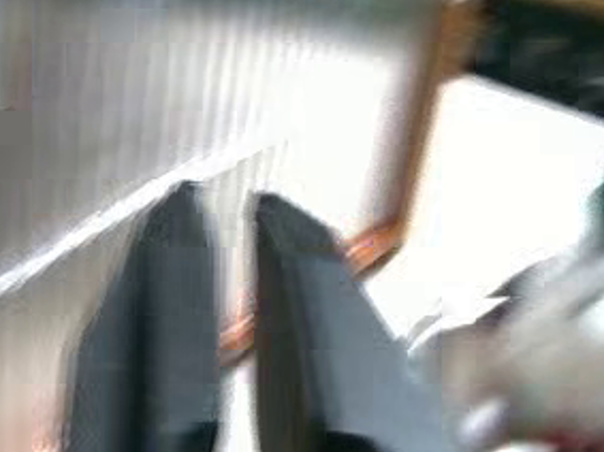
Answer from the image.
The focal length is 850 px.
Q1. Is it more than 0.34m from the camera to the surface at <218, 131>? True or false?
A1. False.

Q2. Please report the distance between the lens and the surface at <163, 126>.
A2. 0.225m.

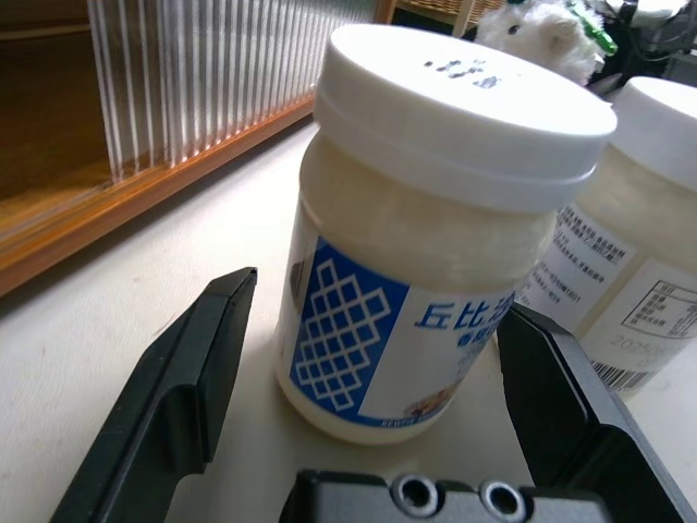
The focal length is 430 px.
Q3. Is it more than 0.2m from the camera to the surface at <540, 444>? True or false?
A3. False.

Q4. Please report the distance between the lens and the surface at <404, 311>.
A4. 0.083m.

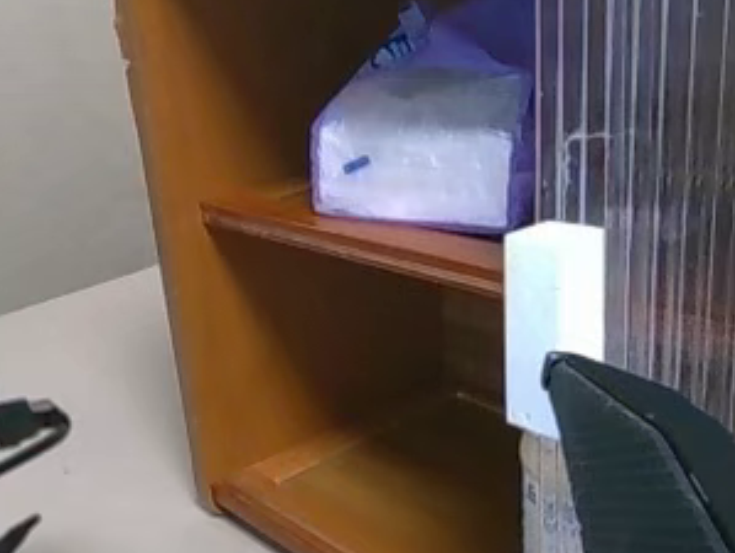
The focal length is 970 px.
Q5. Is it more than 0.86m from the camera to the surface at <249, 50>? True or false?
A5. False.

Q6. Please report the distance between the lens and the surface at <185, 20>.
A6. 0.382m.

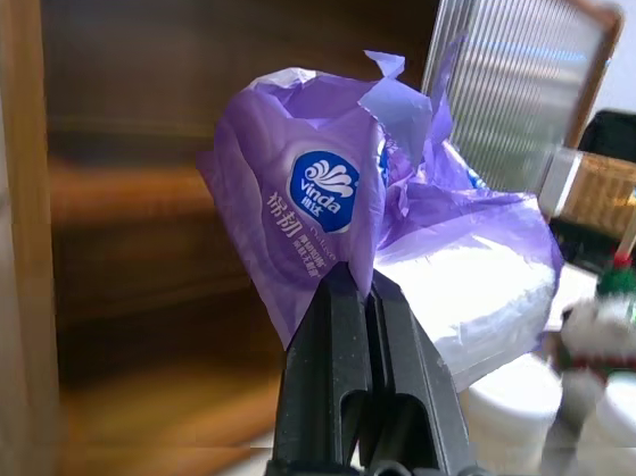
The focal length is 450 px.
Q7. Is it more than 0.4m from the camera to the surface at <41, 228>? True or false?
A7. False.

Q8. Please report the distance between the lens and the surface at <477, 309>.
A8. 0.118m.

